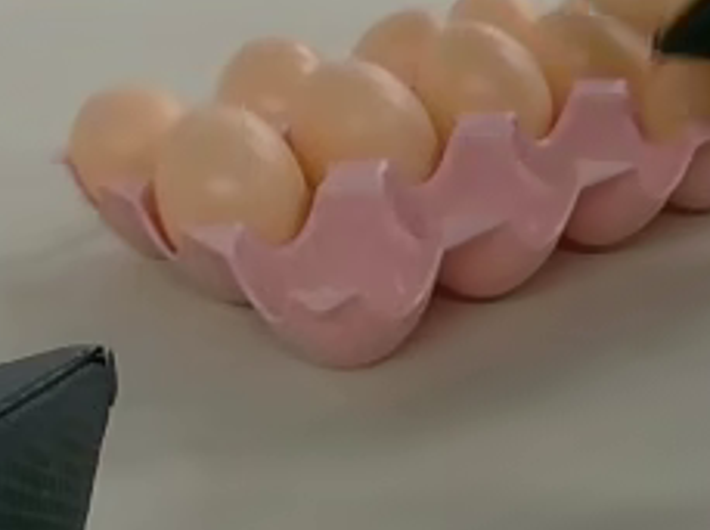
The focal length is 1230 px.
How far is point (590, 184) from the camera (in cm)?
31.4
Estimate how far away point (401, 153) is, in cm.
31.4
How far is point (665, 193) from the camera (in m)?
0.330
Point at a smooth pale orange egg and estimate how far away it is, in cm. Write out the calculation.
Pixel: (361, 113)
Edges: (289, 122), (428, 118)
Apparent size = sqrt((428 - 289)^2 + (122 - 118)^2) = 139 px
Real size: about 3.7 cm
Depth = focal length * real size / apparent size = 1230 * 3.7 / 139 = 32.7 cm
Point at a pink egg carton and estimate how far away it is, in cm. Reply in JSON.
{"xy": [389, 243], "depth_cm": 28.9}
